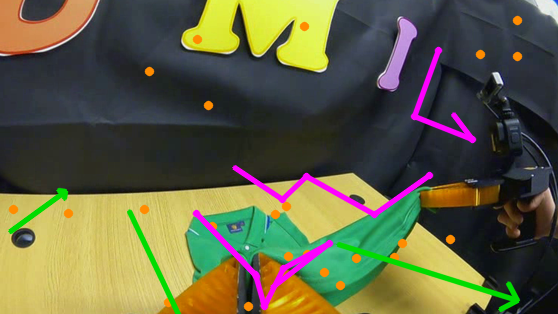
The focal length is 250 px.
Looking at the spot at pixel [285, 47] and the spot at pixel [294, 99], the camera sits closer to the spot at pixel [285, 47].
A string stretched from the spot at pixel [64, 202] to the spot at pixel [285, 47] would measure 0.589 meters.
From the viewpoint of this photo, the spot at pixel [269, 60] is 0.460 meters away.
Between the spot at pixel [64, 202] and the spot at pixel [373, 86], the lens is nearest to the spot at pixel [64, 202].
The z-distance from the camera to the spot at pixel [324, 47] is 0.505 meters.
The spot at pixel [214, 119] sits 0.462 meters from the camera.
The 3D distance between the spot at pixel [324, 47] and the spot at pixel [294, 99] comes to 0.161 meters.
